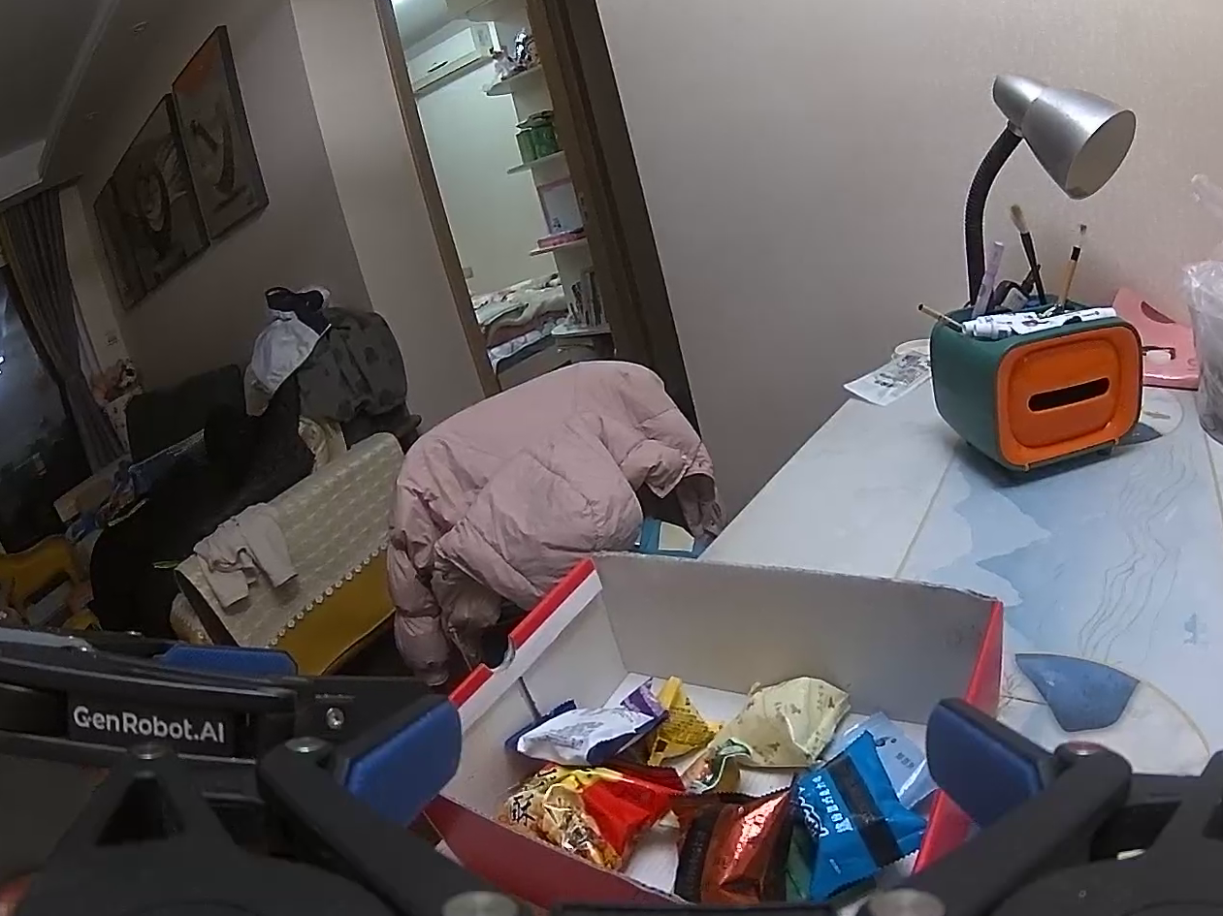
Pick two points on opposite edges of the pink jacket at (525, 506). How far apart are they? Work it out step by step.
Actual size ≈ 57.4 cm
Edge pixels: (389, 583), (684, 417)
Size in pixels = √((684 − 389)² + (583 − 417)²) = 338 px
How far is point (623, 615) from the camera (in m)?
0.513
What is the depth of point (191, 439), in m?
2.016
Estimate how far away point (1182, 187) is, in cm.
78.7
